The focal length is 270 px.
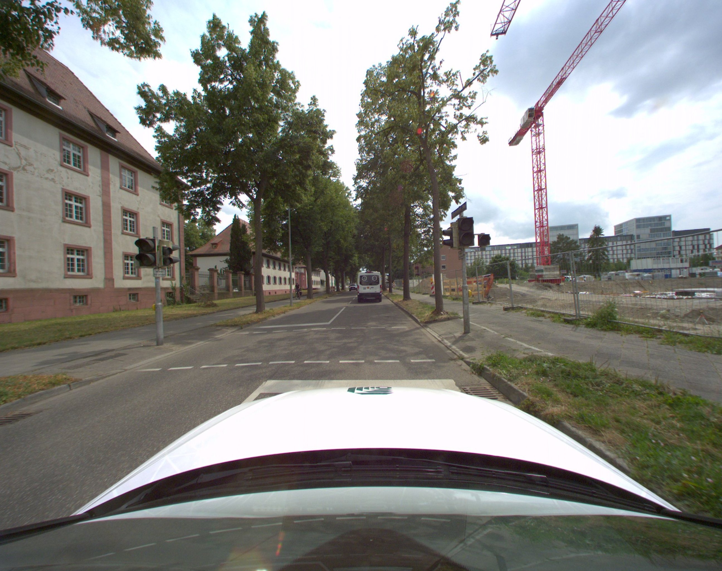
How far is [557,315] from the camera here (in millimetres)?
8361

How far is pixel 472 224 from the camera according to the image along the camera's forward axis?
7026mm

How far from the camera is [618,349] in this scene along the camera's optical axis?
4810 mm

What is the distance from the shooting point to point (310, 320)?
40.2ft

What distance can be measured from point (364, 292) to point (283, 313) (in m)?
7.14

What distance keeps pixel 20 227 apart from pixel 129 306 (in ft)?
25.0

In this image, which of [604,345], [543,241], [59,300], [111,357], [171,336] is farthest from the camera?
[543,241]

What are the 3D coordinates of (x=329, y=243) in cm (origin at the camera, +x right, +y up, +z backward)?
(-502, 553, -3742)

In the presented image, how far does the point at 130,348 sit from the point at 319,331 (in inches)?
200

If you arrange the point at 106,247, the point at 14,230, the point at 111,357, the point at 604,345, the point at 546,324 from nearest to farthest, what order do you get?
the point at 604,345
the point at 111,357
the point at 546,324
the point at 14,230
the point at 106,247

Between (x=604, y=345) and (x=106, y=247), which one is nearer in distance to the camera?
(x=604, y=345)

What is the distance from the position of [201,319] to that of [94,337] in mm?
4397

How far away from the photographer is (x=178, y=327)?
10.7 meters

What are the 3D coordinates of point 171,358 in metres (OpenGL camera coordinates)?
(-4.76, -1.79, -6.60)

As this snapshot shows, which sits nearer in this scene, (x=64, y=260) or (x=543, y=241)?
(x=64, y=260)

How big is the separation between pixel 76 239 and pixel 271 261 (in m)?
34.2

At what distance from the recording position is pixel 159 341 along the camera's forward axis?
8.05m

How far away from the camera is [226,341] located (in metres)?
8.31

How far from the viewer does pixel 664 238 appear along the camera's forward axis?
17.0 feet

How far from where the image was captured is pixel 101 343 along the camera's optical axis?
7792mm

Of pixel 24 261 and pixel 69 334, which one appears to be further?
pixel 24 261

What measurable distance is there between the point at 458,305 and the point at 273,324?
9160mm

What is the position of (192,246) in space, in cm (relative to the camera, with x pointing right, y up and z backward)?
(-3353, 711, -5216)
